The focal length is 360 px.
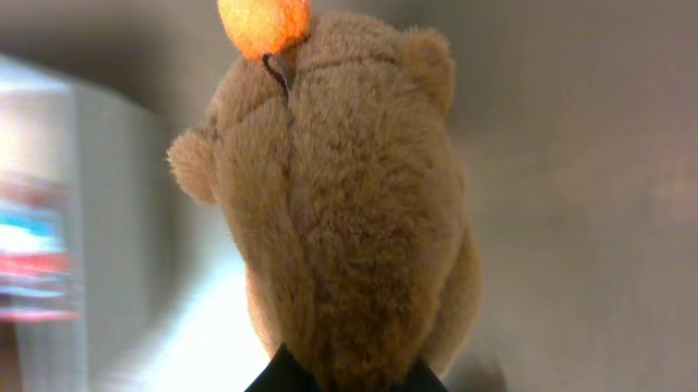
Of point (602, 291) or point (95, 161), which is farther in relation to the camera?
point (602, 291)

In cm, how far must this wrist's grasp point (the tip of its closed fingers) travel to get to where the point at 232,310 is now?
21.5

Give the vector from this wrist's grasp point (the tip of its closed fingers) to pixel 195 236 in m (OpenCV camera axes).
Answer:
(-0.118, -0.001, 0.184)

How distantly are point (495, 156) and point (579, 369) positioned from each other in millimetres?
188

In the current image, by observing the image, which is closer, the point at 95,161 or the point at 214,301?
the point at 95,161

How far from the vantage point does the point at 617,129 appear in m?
0.275

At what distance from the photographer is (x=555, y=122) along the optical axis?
0.274 m

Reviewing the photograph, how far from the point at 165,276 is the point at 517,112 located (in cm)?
30.6

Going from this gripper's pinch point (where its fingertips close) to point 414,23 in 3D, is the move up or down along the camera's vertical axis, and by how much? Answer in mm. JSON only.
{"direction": "up", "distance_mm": 166}

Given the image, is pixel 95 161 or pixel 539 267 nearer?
pixel 95 161

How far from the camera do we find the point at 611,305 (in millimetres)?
283

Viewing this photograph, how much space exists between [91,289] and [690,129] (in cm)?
44.1

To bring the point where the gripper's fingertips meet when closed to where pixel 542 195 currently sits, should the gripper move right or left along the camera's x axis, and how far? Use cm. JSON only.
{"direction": "right", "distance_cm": 15.5}

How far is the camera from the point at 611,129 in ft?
0.901

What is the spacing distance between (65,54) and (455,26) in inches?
11.79

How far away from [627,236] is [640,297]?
5.1 cm

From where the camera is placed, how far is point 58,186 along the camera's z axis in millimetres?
197

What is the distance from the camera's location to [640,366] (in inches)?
11.24

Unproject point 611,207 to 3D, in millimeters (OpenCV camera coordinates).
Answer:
(211, 10, 278)

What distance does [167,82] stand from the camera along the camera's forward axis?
27.1 centimetres

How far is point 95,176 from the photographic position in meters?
0.216

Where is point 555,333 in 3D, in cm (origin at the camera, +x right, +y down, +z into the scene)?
(17.0, 11.3, 28.3)

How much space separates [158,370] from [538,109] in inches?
14.44

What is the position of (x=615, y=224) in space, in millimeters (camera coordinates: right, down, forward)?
(215, 24, 279)

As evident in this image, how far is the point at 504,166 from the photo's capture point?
276 millimetres
